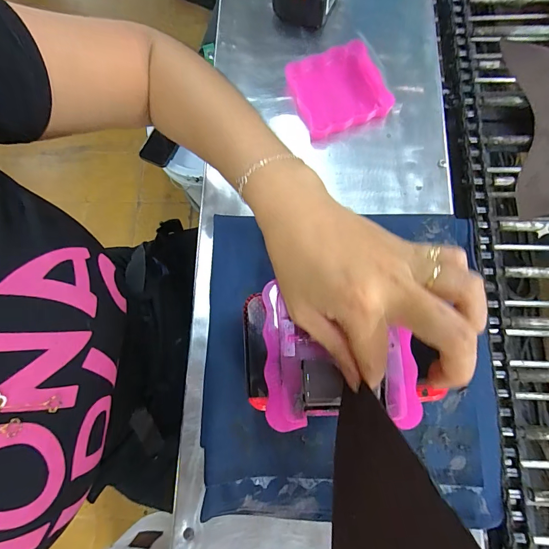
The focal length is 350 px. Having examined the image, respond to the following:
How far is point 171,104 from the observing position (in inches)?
10.46

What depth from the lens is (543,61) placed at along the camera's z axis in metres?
0.454

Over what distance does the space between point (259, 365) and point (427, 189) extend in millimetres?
289

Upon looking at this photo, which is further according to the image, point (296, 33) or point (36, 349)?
point (296, 33)

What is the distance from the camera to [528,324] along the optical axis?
1.302 ft

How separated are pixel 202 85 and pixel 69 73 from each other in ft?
0.307

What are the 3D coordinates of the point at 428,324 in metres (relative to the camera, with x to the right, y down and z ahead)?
(0.074, 0.024, 0.171)

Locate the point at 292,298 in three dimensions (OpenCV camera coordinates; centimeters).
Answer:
(1.1, 1.4, 20.7)

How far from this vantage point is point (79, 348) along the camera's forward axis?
22.3 centimetres

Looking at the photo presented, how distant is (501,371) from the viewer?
0.392 m

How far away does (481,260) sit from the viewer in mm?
415

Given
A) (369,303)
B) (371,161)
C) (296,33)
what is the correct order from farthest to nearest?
(296,33)
(371,161)
(369,303)

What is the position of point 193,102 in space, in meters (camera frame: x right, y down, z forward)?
(-0.062, -0.132, 0.261)

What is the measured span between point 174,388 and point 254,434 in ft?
0.388

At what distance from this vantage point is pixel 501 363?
39.6 cm

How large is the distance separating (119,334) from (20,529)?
12.1 cm

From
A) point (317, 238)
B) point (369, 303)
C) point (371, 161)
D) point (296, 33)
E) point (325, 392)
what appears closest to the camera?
point (369, 303)

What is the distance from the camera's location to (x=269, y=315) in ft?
0.869

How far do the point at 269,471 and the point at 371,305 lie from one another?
265 millimetres

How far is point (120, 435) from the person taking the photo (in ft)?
1.234

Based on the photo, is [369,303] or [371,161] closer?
[369,303]

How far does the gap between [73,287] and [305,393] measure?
0.558 feet

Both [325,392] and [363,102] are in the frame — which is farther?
[363,102]
